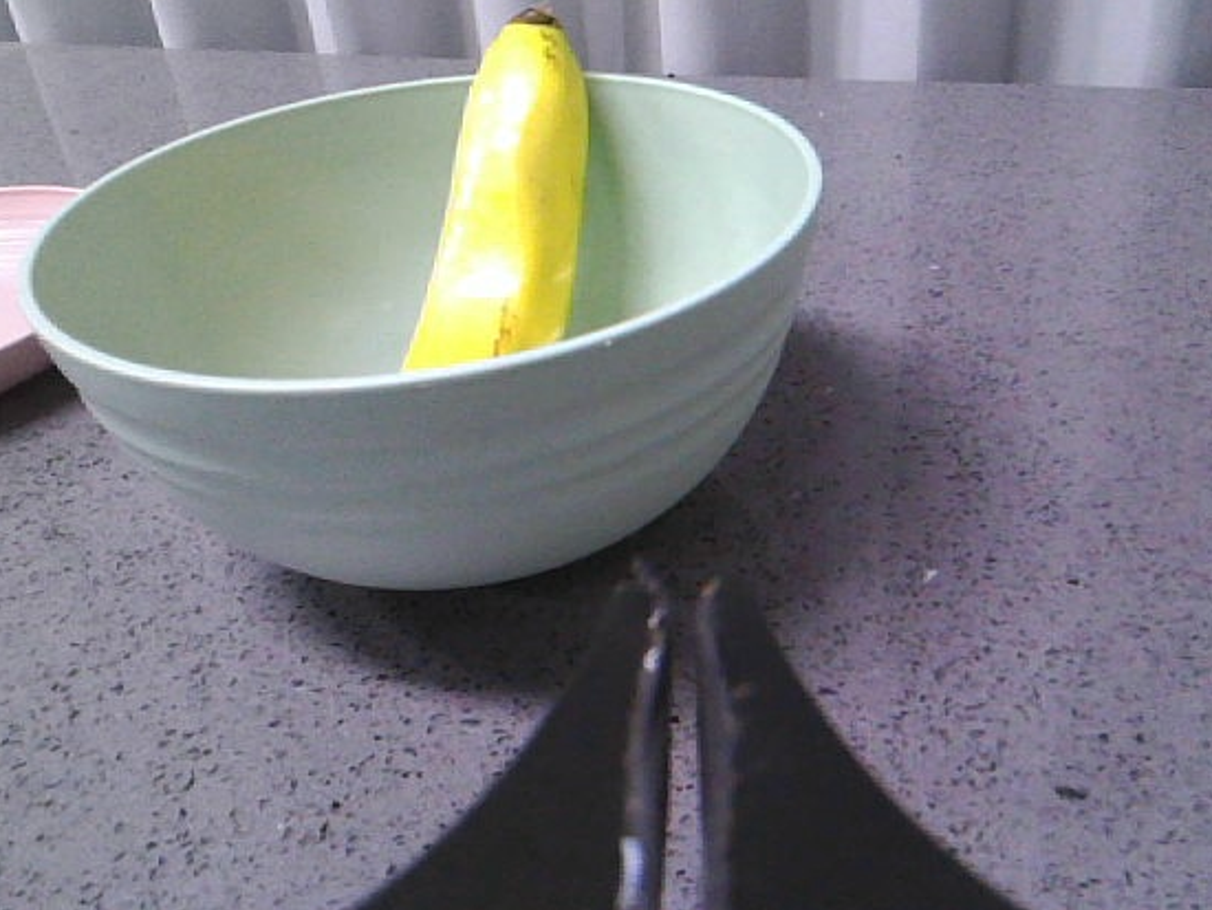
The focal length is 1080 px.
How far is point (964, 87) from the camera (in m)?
0.631
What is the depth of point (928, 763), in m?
0.229
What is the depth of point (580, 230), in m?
0.362
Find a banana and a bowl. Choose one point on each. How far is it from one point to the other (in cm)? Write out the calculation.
Banana: pixel (507, 254), depth ≈ 31.0 cm
Bowl: pixel (223, 296), depth ≈ 32.7 cm
Offset across the image ≈ 8.9 cm
Depth offset = 32.7 − 31.0 = 1.7 cm
Total distance = √(offset across the image² + depth offset²) = √(8.9² + 1.7²) = 9.1 cm
